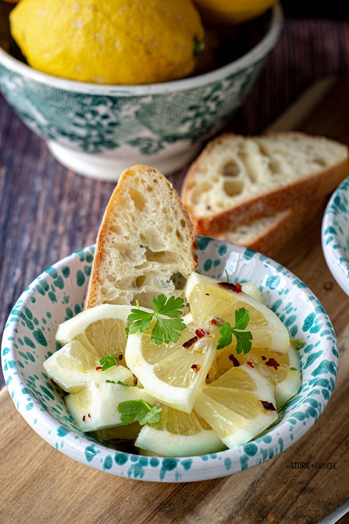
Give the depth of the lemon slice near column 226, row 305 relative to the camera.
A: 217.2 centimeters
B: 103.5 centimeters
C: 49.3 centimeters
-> C
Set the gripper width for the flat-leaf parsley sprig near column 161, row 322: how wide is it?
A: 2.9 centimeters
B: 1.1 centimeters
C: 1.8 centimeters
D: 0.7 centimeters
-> A
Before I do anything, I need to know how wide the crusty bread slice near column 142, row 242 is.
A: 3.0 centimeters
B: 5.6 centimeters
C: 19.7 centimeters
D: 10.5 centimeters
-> B
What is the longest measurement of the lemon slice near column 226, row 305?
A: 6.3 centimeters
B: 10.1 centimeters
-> A
